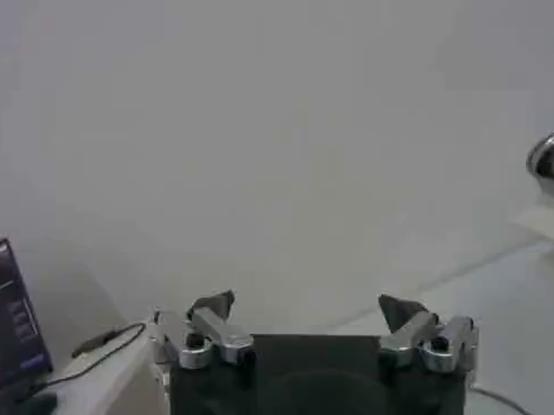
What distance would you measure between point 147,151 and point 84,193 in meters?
0.16

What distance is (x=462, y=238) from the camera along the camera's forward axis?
657mm

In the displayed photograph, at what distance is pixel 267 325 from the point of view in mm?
763

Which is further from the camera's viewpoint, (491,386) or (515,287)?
(515,287)

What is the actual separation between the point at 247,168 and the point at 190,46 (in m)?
0.23

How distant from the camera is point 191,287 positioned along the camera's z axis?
763mm

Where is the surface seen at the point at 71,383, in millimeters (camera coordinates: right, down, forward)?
(-302, 261, 554)

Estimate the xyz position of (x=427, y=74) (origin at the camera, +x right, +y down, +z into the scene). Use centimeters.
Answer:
(24.3, -21.4, 59.2)

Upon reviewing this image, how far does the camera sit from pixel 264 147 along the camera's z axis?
0.67 meters

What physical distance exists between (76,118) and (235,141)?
304mm

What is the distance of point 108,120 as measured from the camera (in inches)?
27.25

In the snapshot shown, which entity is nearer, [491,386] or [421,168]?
[491,386]

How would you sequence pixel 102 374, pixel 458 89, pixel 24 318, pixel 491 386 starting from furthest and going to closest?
pixel 24 318 → pixel 458 89 → pixel 102 374 → pixel 491 386

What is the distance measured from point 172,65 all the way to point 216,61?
0.08 m

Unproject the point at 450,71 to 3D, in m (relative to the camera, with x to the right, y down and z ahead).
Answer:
(0.279, -0.218, 0.585)

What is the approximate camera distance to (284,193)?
26.89 inches

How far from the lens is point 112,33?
64.4cm

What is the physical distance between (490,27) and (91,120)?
0.69 m

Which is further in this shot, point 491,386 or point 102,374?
point 102,374

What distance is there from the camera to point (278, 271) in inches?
28.64

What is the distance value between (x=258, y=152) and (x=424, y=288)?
0.40 meters

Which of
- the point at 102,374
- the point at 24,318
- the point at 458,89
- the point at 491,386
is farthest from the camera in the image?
the point at 24,318

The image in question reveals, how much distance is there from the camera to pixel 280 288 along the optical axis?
0.74 meters
